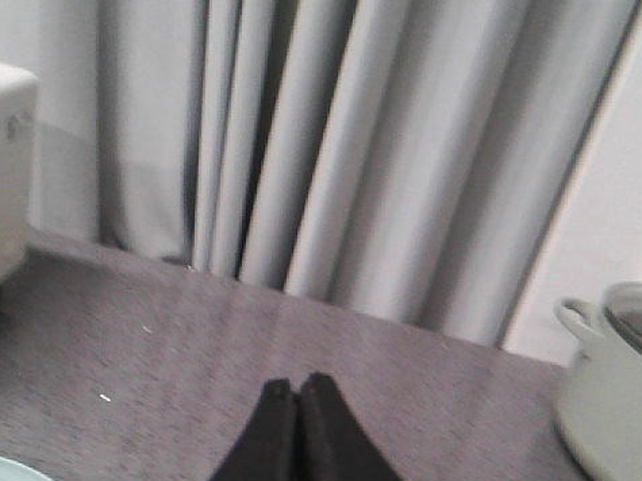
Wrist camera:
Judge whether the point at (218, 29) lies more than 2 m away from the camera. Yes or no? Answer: No
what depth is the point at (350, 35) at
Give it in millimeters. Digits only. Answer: 698
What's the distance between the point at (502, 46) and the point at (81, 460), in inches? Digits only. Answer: 21.6
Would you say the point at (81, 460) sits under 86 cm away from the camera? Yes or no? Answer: Yes
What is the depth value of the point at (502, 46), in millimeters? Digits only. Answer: 690
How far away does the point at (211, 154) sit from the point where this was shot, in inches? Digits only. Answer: 28.6
